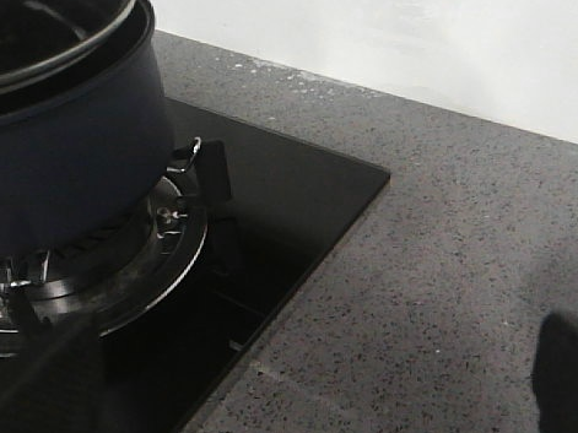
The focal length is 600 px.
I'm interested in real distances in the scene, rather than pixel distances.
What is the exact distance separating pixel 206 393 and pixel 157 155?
0.418 ft

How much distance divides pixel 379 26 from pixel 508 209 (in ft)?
0.605

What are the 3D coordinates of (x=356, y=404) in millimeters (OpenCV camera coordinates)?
(34, 94, 308)

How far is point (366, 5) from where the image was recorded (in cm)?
47.6

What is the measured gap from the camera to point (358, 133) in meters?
0.479

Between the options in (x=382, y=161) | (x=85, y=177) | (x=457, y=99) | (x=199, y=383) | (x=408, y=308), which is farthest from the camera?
(x=457, y=99)

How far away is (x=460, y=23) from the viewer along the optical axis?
44.1 centimetres

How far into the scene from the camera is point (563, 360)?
94 mm

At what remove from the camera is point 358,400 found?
309 mm

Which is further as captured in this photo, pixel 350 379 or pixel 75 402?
pixel 350 379

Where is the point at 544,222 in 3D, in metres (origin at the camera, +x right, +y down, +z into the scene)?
(0.168, 0.004, 0.391)

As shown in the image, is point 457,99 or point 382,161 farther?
point 457,99

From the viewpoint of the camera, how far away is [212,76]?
21.69 inches

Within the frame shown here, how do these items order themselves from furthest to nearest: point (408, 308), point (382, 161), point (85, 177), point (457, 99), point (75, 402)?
point (457, 99)
point (382, 161)
point (408, 308)
point (85, 177)
point (75, 402)

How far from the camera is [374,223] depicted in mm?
402

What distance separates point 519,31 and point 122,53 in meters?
0.281

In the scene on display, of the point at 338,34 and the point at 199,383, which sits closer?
the point at 199,383

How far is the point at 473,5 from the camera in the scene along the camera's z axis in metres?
0.427

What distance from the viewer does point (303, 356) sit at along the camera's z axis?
330 millimetres

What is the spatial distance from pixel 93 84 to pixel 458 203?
0.829ft

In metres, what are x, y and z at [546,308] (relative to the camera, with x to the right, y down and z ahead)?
(0.147, 0.052, 0.342)

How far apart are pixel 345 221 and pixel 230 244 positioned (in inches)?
3.01

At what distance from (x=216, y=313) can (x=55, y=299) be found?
0.088 meters
